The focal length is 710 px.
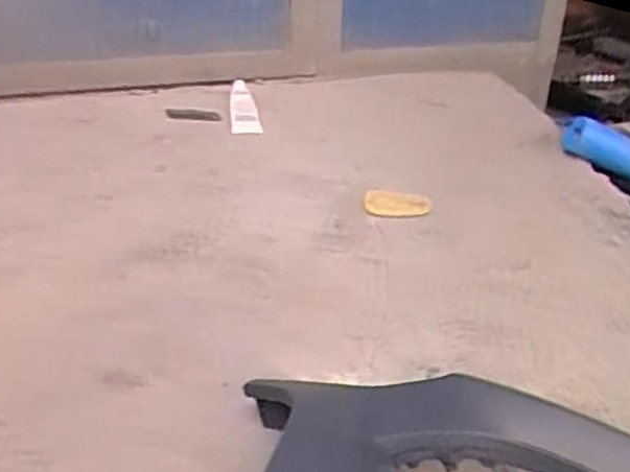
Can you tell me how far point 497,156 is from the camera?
4.759 feet

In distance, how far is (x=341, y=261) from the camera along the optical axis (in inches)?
39.27

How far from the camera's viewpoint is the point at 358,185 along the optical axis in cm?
127.1

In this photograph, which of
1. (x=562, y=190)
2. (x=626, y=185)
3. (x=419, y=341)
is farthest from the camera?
(x=626, y=185)

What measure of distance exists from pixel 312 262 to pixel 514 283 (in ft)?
0.982

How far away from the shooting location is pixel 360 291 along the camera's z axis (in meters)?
0.930

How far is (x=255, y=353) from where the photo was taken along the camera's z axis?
815 mm

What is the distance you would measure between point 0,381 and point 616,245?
0.937 meters

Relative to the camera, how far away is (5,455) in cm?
68.2

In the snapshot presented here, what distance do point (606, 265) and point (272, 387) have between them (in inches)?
25.37

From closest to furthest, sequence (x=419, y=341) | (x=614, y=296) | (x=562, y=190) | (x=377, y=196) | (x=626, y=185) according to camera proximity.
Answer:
(x=419, y=341) → (x=614, y=296) → (x=377, y=196) → (x=562, y=190) → (x=626, y=185)

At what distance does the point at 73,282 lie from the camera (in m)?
0.900

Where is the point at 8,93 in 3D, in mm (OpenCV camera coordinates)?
(-586, -274, 1378)

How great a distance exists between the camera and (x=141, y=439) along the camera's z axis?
2.325ft

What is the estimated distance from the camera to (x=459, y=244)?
42.30 inches

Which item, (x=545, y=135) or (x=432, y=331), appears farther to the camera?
(x=545, y=135)

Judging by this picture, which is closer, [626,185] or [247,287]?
[247,287]

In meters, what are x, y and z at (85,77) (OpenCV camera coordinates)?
(-0.442, -0.305, 1.379)

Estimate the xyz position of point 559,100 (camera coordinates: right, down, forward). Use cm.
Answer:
(96.3, -53.3, 275.2)

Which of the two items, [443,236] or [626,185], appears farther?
[626,185]

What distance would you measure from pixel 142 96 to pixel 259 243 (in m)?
0.693

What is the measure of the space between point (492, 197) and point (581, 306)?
308mm

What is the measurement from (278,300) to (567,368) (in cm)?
38.3
